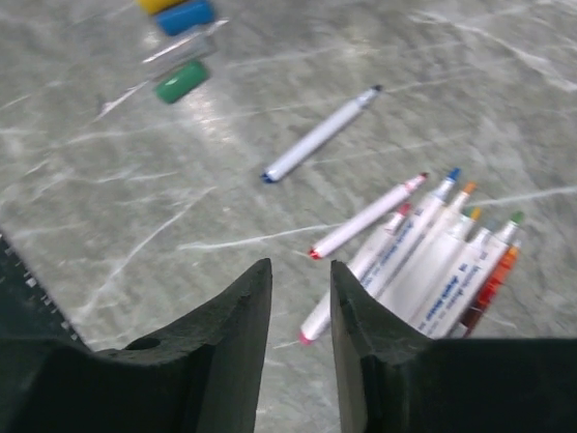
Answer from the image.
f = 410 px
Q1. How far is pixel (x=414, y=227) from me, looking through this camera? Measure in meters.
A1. 0.238 m.

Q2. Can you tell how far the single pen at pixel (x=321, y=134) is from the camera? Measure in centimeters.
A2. 24.3 cm.

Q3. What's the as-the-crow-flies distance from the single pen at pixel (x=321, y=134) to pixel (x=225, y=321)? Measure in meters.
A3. 0.172 m.

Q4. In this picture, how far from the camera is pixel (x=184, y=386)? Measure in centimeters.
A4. 5.6 cm.

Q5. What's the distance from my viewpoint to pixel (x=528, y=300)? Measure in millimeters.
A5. 247 mm.

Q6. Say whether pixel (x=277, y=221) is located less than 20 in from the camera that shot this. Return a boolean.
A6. True

